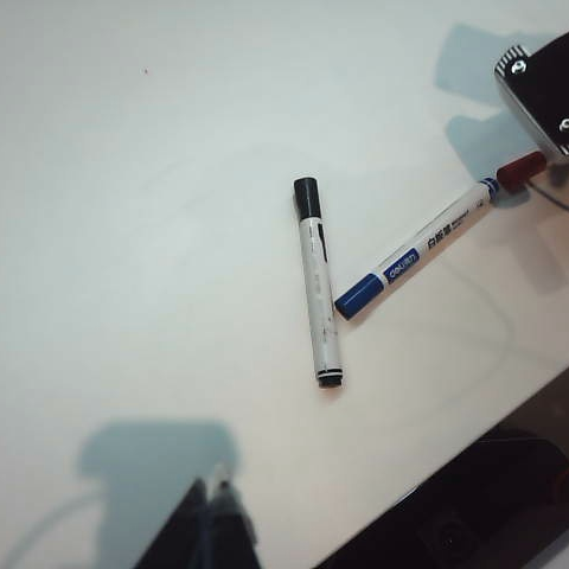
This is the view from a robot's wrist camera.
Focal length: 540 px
Suppose the frame gets spun around a half turn. Would the black marker located at (318,286) then be to the left or right of the blue marker located at (413,251)?

Right.

In a mirror-image copy of this photo, is the black marker located at (318,286) to the left or right of the blue marker located at (413,251)?

Right.

